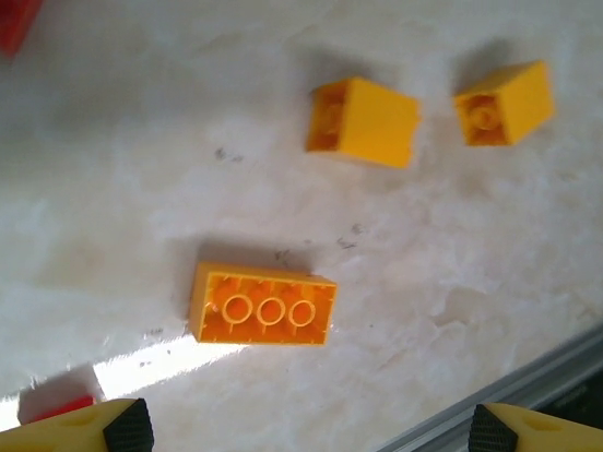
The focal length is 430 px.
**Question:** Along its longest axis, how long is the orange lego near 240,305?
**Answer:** 2.6 in

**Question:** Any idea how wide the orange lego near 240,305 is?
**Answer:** 1.3 in

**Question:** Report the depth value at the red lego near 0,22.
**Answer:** 5.1 in

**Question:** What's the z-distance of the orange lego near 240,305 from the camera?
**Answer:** 7.5 in

